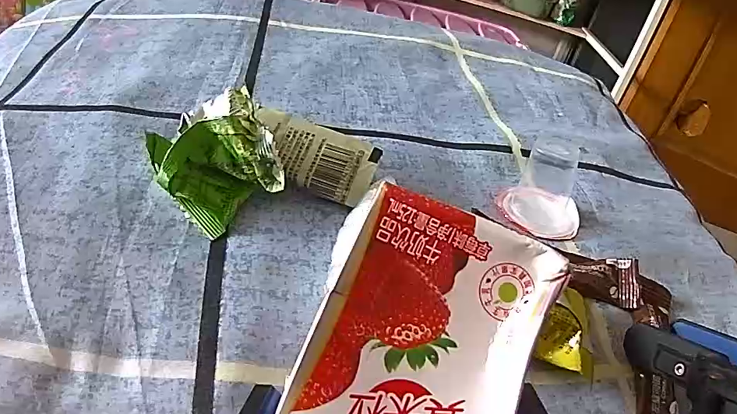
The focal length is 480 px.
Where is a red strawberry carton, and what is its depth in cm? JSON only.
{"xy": [398, 407], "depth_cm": 10.0}
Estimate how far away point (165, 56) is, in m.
0.282
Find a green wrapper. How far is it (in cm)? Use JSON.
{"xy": [220, 154], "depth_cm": 19.6}
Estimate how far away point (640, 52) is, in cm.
90.2
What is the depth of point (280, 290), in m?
0.180
